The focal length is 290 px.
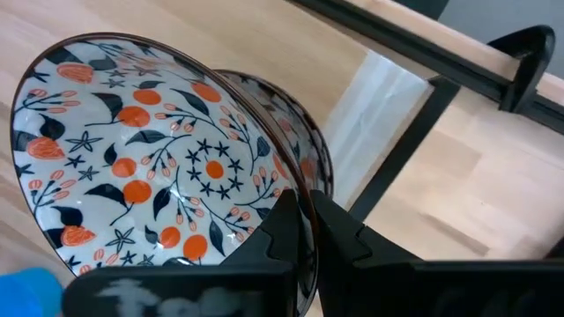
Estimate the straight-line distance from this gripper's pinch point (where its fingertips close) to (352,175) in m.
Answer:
0.103

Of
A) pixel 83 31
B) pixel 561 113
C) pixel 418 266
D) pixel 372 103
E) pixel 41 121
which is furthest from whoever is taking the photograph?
pixel 561 113

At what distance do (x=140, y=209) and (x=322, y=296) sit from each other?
0.128 metres

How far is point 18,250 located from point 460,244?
2.367 feet

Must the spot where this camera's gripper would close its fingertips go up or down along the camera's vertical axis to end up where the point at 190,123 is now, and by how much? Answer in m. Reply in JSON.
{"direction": "up", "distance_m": 0.037}

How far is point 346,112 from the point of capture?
0.645 feet

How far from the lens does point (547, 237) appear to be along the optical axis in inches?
12.31

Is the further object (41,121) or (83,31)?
(83,31)

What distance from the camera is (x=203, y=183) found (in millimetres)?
167

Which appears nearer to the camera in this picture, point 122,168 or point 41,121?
point 41,121

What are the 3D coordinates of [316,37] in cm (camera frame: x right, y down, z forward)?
(2.4, -8.1, 19.2)

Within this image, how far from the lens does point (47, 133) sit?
0.478 ft

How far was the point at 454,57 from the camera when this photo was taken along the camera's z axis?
0.291m

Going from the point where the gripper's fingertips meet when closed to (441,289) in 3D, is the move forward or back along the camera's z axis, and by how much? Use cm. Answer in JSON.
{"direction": "back", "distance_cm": 7.5}

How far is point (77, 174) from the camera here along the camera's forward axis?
15.7 centimetres

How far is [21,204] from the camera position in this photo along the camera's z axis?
49.6 centimetres

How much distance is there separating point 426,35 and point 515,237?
24.8 cm

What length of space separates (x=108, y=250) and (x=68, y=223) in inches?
1.01

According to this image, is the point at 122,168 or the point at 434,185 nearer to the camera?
the point at 122,168

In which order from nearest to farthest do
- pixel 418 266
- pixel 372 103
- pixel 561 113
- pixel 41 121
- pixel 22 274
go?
pixel 418 266 < pixel 41 121 < pixel 372 103 < pixel 561 113 < pixel 22 274

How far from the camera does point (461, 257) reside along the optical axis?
341 millimetres

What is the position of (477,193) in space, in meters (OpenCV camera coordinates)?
(0.224, 0.040, 0.323)

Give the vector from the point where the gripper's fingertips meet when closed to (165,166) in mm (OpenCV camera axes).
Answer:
(-78, -13, 59)

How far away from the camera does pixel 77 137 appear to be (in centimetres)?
15.3

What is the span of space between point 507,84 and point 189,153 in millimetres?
310

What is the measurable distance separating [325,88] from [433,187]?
0.217 m

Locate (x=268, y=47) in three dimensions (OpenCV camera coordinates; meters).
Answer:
(-0.008, -0.077, 0.201)
